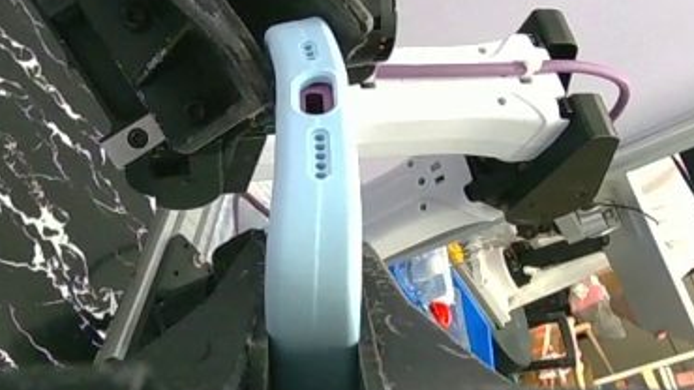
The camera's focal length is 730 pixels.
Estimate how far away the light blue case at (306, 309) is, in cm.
9.1
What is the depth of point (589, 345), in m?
4.071
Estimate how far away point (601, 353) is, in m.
4.028
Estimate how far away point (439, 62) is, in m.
0.397
